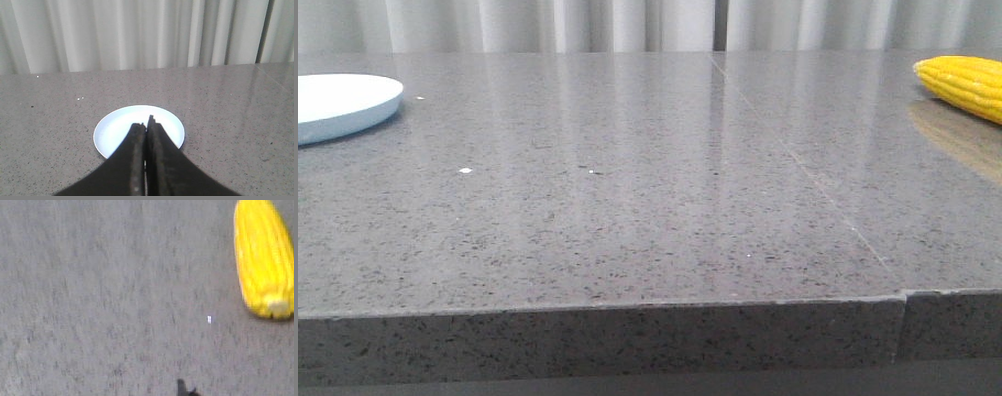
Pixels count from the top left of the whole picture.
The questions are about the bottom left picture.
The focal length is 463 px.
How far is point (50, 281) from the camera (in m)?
0.44
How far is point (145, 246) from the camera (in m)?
0.47
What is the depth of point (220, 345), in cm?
37.8
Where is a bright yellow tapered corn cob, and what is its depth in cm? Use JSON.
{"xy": [268, 256], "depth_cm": 38.8}
